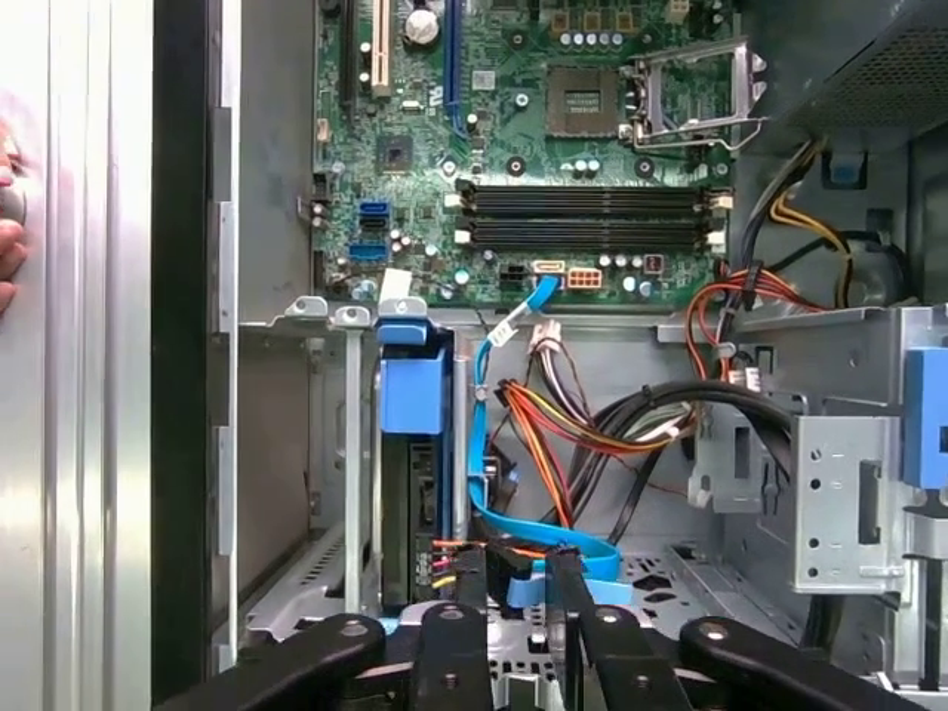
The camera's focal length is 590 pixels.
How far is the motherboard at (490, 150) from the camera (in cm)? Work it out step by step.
Actual size ~ 24.2 cm
Edge pixels: (314, 147), (730, 156)
Apparent size = sqrt((730 - 314)**2 + (156 - 147)**2) = 416 px
Distance from the camera = focal length * actual size / apparent size = 590 * 24.2 / 416 = 34.3 cm
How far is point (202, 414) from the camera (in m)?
0.192
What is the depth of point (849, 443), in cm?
19.5
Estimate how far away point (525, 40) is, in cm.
34.0
